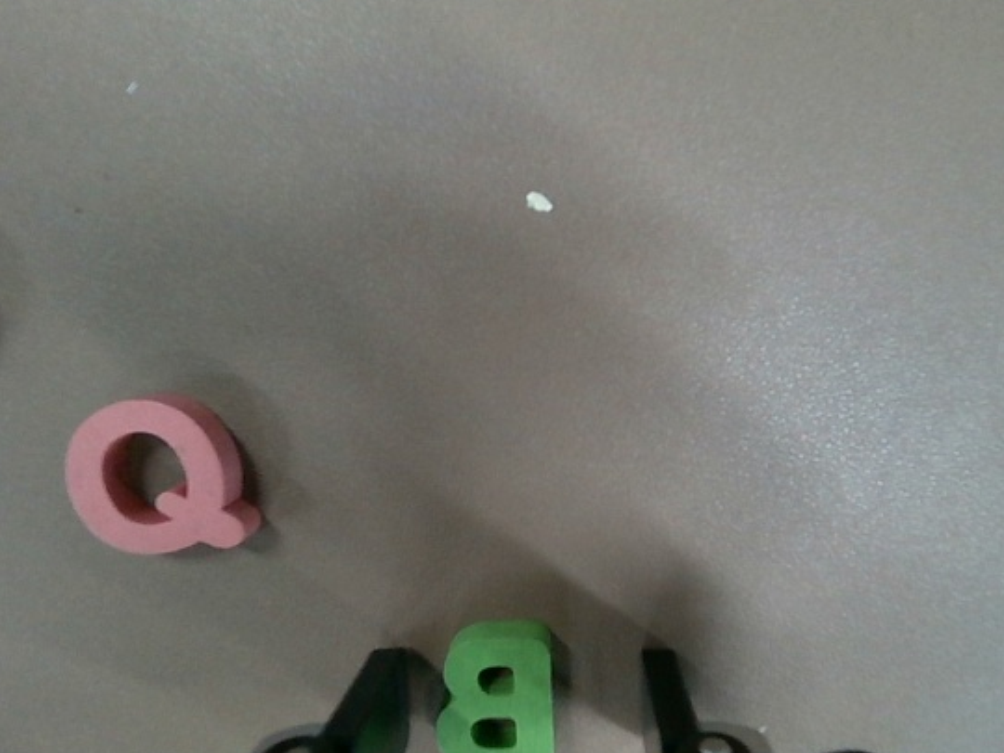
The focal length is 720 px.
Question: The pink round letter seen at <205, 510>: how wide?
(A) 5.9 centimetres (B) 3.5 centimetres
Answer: B

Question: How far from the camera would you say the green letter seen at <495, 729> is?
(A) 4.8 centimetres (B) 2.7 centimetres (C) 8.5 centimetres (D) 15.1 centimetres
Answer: D

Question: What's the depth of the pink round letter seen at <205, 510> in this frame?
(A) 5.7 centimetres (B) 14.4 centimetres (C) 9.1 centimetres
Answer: B

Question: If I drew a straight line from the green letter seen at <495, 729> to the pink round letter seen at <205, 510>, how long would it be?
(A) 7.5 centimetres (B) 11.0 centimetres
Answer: A

